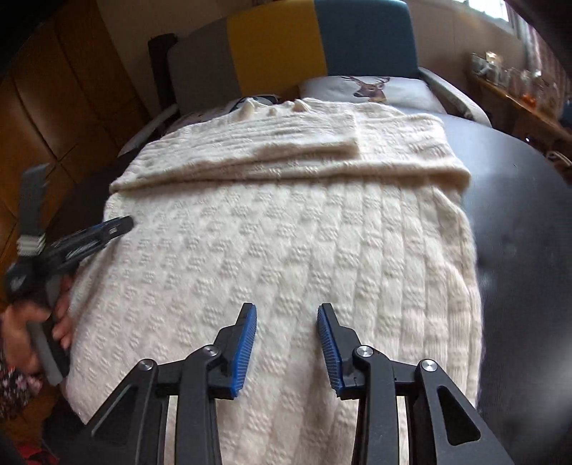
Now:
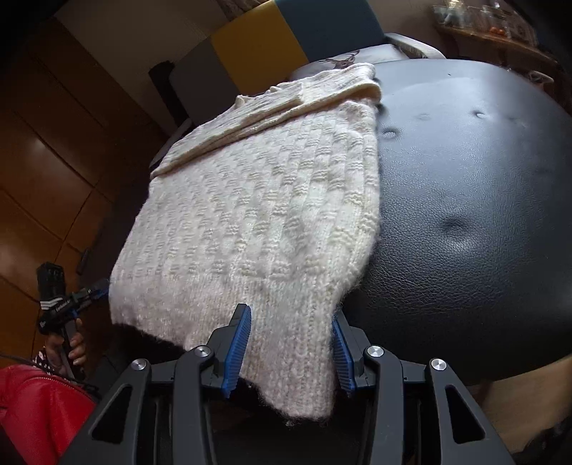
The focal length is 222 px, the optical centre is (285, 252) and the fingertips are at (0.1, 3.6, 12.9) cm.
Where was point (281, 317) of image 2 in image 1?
out of view
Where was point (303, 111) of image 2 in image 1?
[362, 172]
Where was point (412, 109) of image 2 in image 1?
[495, 221]
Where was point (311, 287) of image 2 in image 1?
out of view
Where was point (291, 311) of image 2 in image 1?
out of view
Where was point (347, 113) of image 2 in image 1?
[438, 218]
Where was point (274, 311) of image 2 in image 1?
out of view
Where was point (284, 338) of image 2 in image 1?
out of view
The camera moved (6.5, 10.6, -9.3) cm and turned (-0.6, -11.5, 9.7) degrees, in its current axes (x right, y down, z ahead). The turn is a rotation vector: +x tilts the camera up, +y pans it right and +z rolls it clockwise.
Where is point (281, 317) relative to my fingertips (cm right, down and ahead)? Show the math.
Match in image 1: out of view, so can't triangulate
Depth ≈ 12.9 cm
Right of the camera = (x - centre x) × depth / focal length = (281 - 285) × 12.9 / 222 = -0.2 cm
Down from the camera = (y - centre y) × depth / focal length = (317 - 252) × 12.9 / 222 = 3.8 cm
From the fingertips = (right, down, depth) - fingertips = (-0.2, 3.8, 12.9) - (0.1, 3.6, 12.9) = (-0.3, 0.2, 0.0) cm
Between the fingers? yes
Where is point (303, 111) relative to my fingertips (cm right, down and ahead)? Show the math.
Match in image 1: (362, 172)
Lens distortion: large, but it has little effect on this depth
With the camera's turn undone = (362, 172) rotated by (0.6, 11.5, -9.7) degrees = (400, 145)
Disparity in x = 400 - 303 = 97 px
Pixels from centre = 400 - 285 = 115 px
Depth = (focal length × move right - pixels from centre × move ahead) / disparity = (222 × 6.5 - 115 × (-9.3)) / 97 = (1443 - (-1069.5)) / 97 = 2512.5 / 97 = 25.9 cm
Right of the camera ≈ 2.5 cm
Down from the camera ≈ -19.3 cm
From the fingertips = (right, down, depth) - fingertips = (2.5, -19.3, 25.9) - (0.1, 3.6, 12.9) = (2.4, -22.9, 13.0) cm
Between the fingers? no
